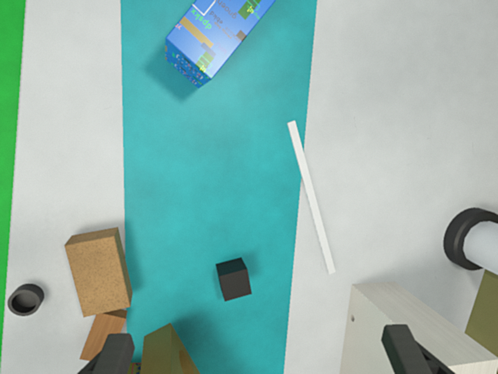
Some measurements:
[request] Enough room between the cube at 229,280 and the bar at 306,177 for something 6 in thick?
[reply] no
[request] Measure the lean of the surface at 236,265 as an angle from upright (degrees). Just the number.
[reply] 0
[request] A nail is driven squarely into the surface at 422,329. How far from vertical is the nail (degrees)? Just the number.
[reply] 90
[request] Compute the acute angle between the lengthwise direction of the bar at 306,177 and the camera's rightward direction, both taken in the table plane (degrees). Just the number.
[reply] 72
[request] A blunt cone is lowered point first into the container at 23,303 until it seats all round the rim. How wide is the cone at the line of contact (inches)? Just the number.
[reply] 1
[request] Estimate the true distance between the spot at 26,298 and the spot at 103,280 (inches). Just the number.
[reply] 4
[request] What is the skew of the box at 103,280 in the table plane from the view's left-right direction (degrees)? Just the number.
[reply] 83
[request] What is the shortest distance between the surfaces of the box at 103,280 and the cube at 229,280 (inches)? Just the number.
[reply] 4
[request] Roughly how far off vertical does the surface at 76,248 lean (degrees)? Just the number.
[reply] 90
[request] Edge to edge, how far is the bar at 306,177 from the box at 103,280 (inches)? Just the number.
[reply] 9
